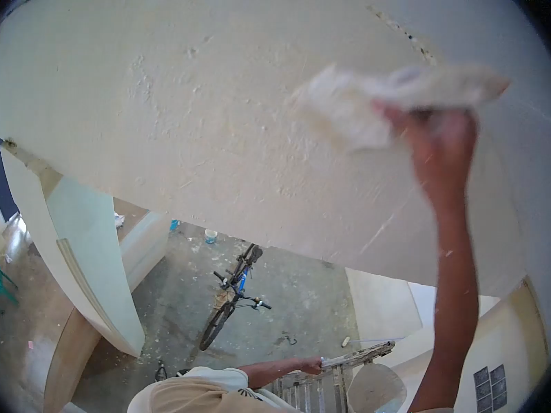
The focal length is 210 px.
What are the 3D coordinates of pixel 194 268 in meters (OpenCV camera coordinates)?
(-1.070, 0.826, 2.575)

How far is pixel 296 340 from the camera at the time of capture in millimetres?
2454

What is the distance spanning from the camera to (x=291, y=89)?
0.699 feet

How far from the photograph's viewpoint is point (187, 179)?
0.277 m

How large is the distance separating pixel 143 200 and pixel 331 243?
331mm

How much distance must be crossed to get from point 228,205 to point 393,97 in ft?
0.840

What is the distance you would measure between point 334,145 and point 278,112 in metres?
0.081

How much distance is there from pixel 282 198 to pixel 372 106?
0.615 feet

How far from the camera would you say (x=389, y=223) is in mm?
339

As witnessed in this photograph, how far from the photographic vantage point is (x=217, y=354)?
5.986 ft

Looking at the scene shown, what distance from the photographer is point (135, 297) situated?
6.318 ft

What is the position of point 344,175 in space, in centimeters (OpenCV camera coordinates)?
(9.7, -4.3, 28.2)

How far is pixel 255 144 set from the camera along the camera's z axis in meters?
0.254

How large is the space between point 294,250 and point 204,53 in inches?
13.02

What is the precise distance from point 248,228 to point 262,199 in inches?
2.40

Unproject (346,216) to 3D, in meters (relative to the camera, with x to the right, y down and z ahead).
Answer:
(0.114, 0.016, 0.328)

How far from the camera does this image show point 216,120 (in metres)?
0.233

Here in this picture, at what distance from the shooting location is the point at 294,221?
0.331 metres
